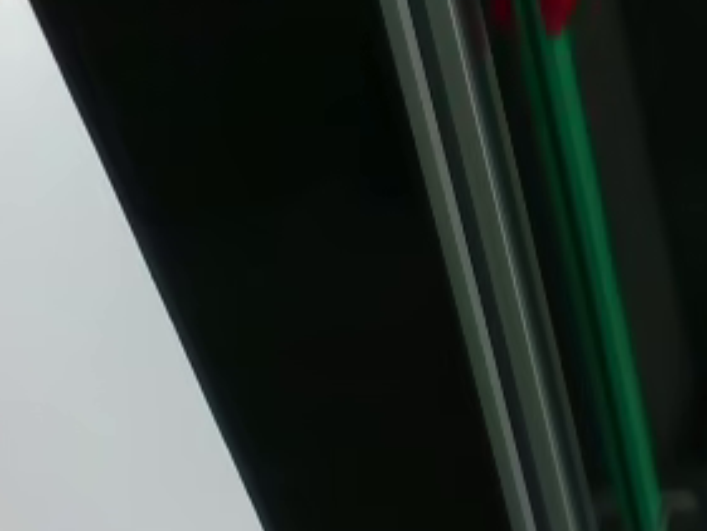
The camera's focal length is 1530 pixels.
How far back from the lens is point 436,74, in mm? Roughly 2042 millimeters.
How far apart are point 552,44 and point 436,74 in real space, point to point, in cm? Roughly 16.2 centimeters.
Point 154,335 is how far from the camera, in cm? Roughly 79.2 centimeters.
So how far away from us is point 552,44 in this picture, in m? Roughly 2.049 meters.
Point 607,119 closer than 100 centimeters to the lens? No.
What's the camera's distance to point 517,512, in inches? Roughly 89.0 inches.
